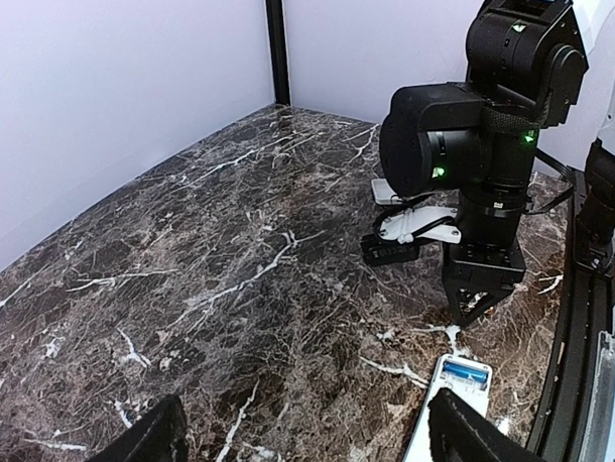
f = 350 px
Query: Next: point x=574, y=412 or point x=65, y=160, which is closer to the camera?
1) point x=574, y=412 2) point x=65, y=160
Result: 1
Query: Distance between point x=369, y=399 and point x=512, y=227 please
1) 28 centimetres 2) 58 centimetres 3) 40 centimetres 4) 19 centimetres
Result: 4
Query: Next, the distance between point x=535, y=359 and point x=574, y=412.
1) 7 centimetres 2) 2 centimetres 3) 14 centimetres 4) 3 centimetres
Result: 1
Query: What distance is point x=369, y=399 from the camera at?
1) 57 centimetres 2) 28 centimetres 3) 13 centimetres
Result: 2
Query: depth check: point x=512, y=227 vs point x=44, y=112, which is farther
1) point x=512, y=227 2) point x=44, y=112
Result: 2
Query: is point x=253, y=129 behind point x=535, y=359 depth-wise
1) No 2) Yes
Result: 2
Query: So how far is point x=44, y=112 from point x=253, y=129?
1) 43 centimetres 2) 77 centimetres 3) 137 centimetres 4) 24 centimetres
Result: 1
